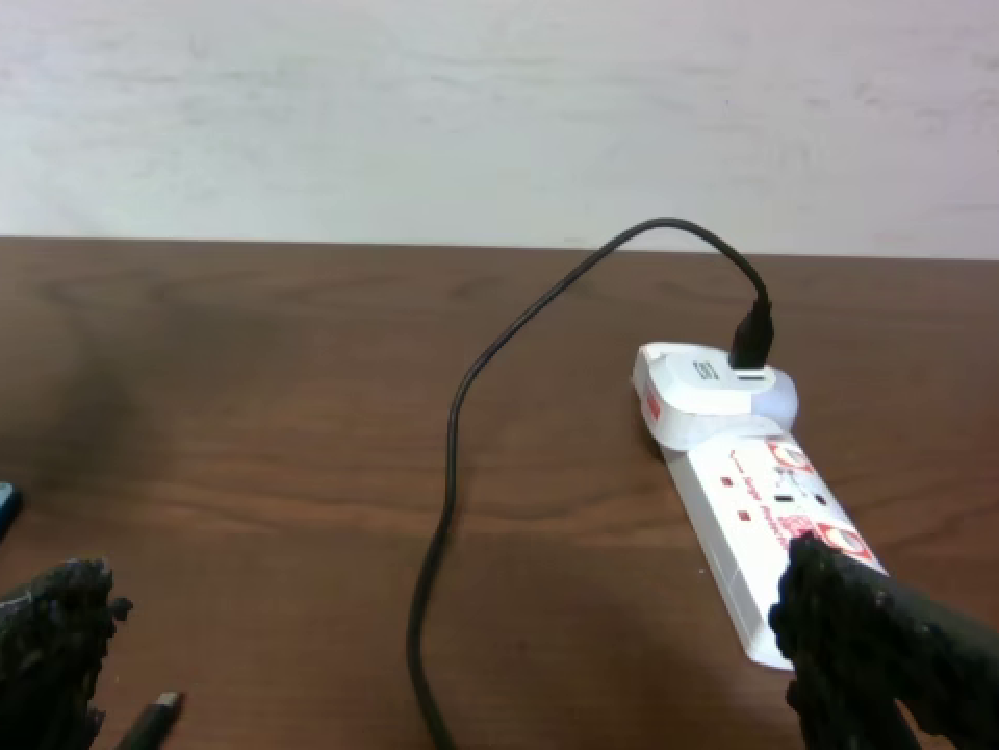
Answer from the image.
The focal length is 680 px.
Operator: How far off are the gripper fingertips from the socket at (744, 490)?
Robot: roughly 257mm
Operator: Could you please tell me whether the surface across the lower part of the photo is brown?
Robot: Yes, the surface is brown.
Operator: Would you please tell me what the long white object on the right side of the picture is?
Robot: It is a white power strip with red markings.
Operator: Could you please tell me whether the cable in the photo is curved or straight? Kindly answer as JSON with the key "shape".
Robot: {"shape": "curved"}
